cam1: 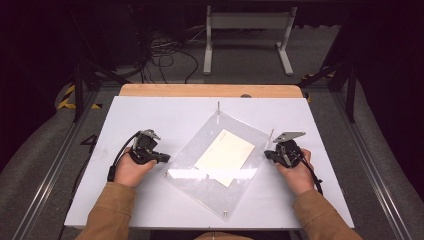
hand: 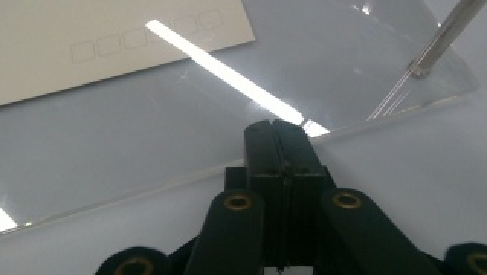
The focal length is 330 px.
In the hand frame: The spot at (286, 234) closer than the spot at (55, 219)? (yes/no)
yes
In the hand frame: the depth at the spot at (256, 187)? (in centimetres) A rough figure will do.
8cm
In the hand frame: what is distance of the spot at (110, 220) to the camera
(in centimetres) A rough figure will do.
16cm
